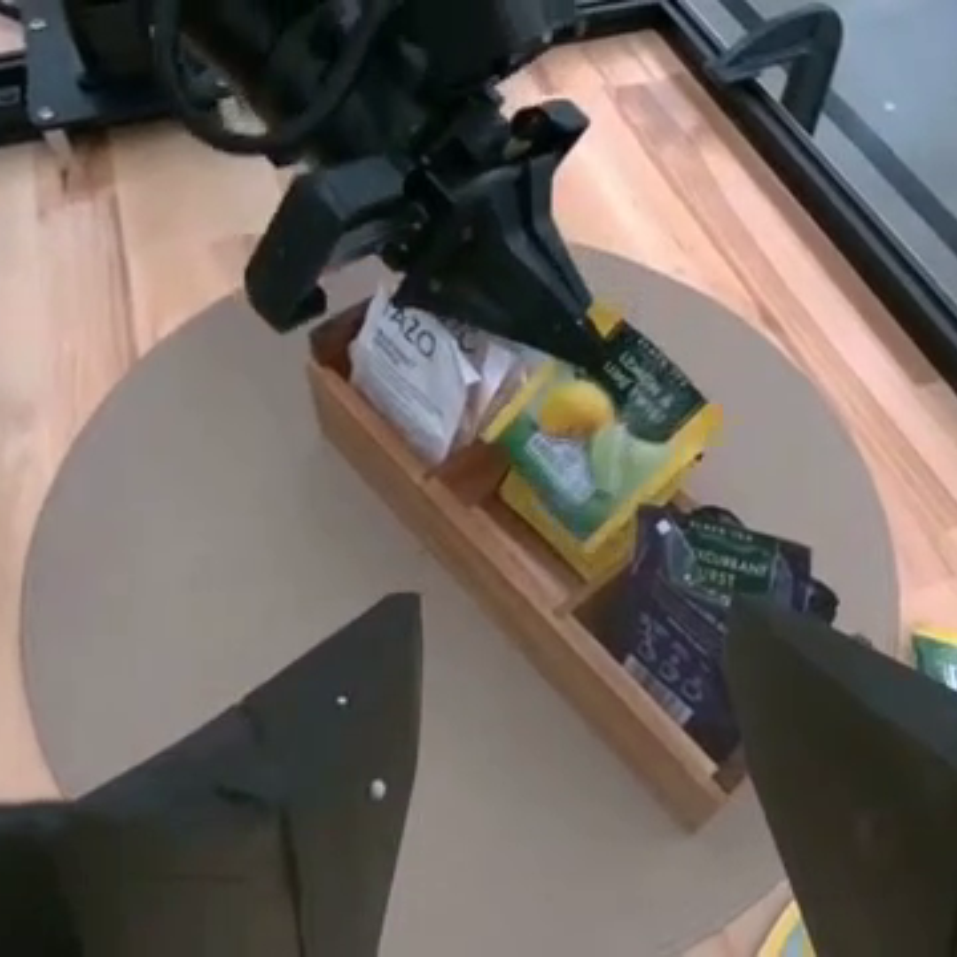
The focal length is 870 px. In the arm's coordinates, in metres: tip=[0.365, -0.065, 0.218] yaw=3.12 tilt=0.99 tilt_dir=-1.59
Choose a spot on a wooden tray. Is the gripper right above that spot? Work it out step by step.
Wooden tray: pixel (461, 570)
Going straight down, the gripper lands at: (535, 932)
Offset right in the image ≈ -0.029 m
Offset up in the image ≈ 0.133 m
Image right, in the arm's axes = (cos(yaw), sin(yaw)) = (cos(3.12), sin(3.12)) = (-1.000, 0.022)
Image up, in the arm's axes = (-sin(yaw), cos(yaw)) = (-0.022, -1.000)
Move = offset right * image right + offset up * image up = -0.029 * (-1.000, 0.022) + 0.133 * (-0.022, -1.000) = (0.026, -0.134) m
Target = tip + move = (0.365, -0.065) + (0.026, -0.134) = (0.391, -0.199) m
Distance to move = sqrt(0.026^2 + (-0.134)^2) = 0.136 m
Lined up (within 0.02 m)? 0.136 >= 0.02, so no
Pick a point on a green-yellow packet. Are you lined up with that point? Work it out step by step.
Green-yellow packet: pixel (596, 429)
Going straight down, the gripper lands at: (535, 932)
Offset right in the image ≈ 0.025 m
Offset up in the image ≈ 0.161 m
Image right, in the arm's axes = (cos(yaw), sin(yaw)) = (cos(3.12), sin(3.12)) = (-1.000, 0.022)
Image up, in the arm's axes = (-sin(yaw), cos(yaw)) = (-0.022, -1.000)
Move = offset right * image right + offset up * image up = 0.025 * (-1.000, 0.022) + 0.161 * (-0.022, -1.000) = (-0.029, -0.160) m
Target = tip + move = (0.365, -0.065) + (-0.029, -0.160) = (0.336, -0.225) m
Distance to move = sqrt((-0.029)^2 + (-0.160)^2) = 0.163 m
Lined up (within 0.02 m)? 0.163 >= 0.02, so no
